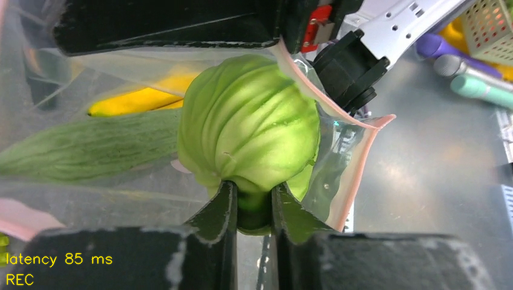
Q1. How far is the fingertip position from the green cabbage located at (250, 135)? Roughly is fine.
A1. 0.04 m

